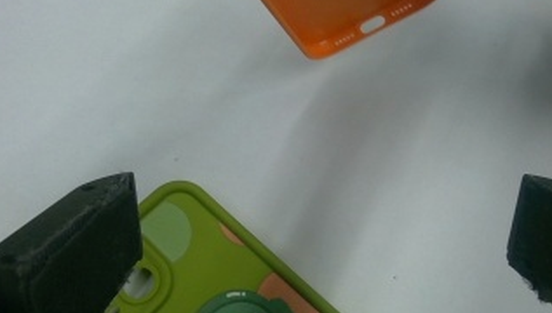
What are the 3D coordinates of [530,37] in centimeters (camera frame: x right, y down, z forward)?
(18.8, -8.8, 27.1)

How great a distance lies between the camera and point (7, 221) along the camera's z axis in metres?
0.181

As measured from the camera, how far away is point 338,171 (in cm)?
20.8

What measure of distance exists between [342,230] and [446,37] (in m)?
0.165

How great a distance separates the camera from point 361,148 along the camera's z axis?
0.215 metres

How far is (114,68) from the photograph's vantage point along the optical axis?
226 mm

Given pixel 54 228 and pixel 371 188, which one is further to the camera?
pixel 371 188

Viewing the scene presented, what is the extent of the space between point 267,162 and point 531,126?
0.563 ft

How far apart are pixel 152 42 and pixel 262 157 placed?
10.4 centimetres

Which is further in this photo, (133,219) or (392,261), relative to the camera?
(392,261)

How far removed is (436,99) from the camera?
0.776 ft

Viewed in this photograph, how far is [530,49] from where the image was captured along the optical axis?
26.5cm

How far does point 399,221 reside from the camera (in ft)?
0.645

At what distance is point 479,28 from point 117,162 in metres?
0.260

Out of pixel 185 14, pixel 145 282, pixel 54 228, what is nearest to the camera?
pixel 54 228

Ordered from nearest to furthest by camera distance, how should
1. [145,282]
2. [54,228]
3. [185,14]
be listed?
[54,228] → [145,282] → [185,14]

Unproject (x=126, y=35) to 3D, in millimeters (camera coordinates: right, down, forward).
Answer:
(-93, -75, 239)

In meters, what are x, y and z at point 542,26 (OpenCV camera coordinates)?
(0.202, -0.098, 0.277)

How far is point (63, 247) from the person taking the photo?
6.2 centimetres

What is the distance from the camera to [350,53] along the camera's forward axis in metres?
0.248

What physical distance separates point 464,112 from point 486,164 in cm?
3.7

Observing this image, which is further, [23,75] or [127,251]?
[23,75]

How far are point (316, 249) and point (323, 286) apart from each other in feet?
0.058
